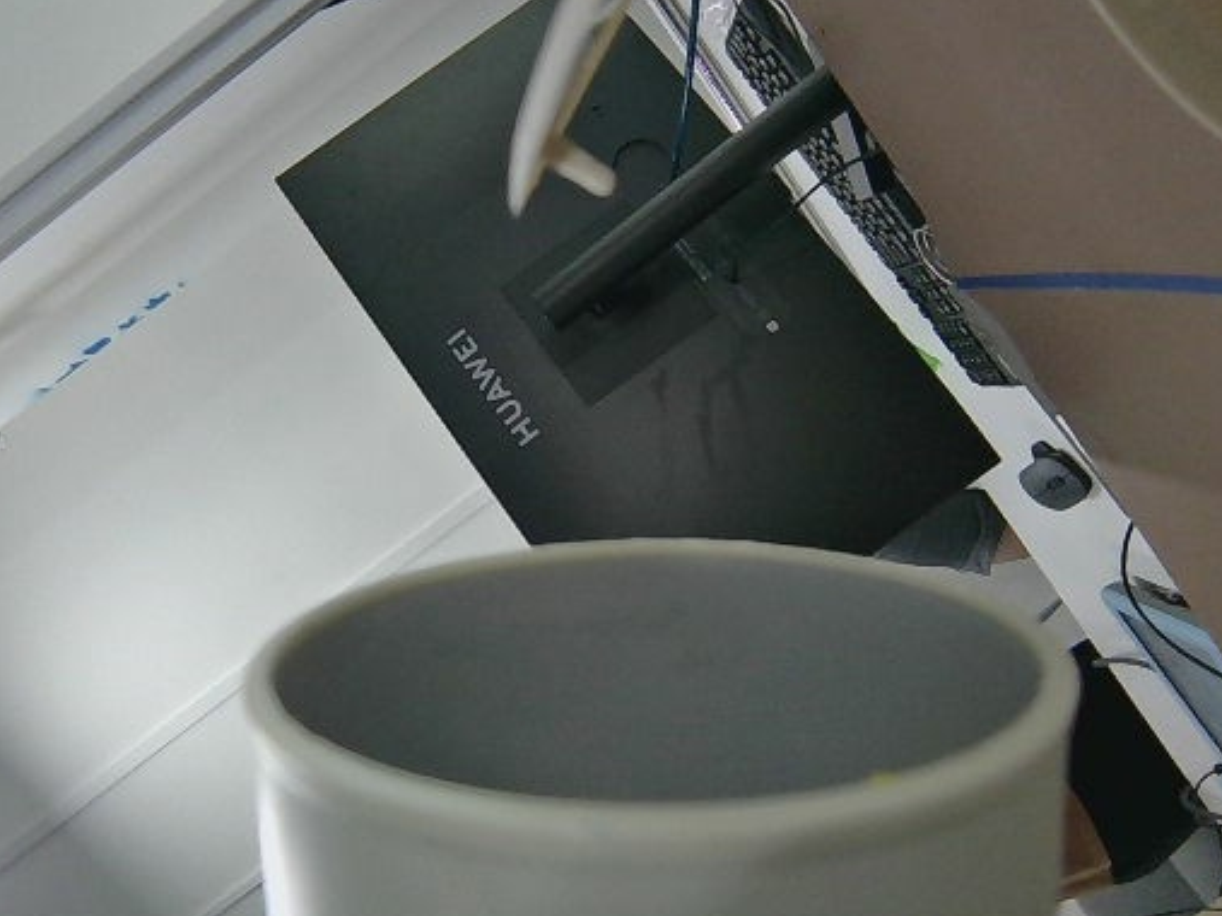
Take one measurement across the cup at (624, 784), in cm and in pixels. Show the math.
Actual size ≈ 7.5 cm
Opposite edges: (261, 784), (1061, 784)
Size in pixels = 1061 - 261 = 800 px
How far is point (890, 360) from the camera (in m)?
0.818
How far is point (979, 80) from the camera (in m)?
0.540
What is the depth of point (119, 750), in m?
2.643
